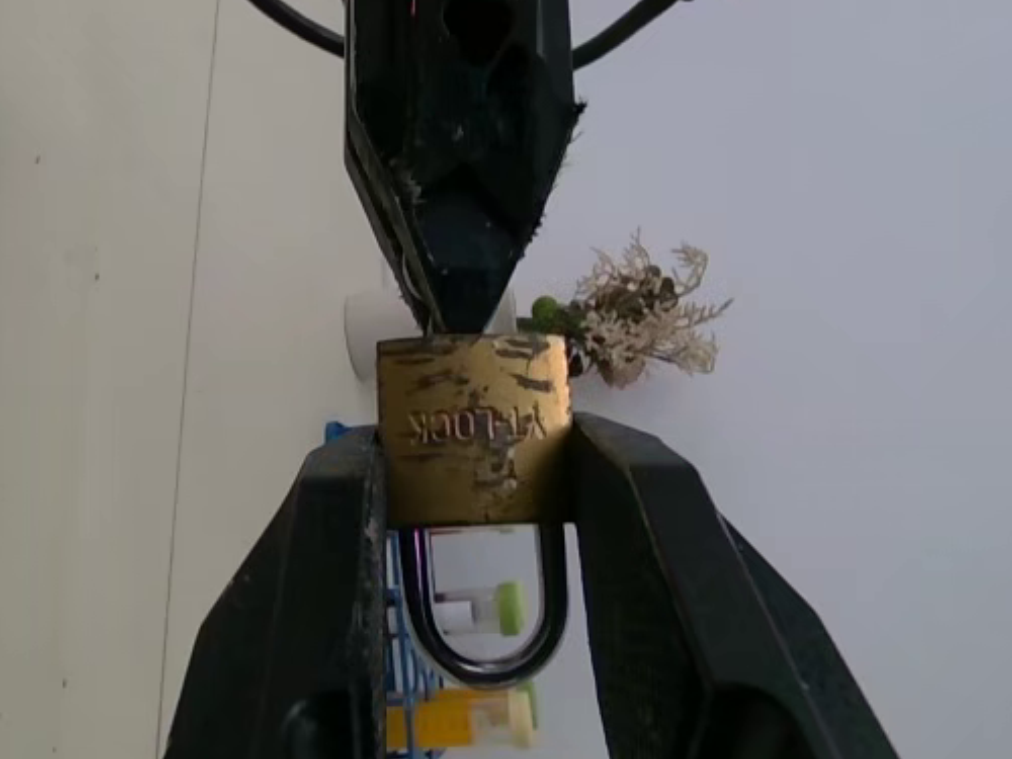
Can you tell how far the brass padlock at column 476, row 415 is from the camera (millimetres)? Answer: roughly 97 millimetres
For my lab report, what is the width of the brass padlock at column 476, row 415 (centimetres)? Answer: roughly 2.3 centimetres
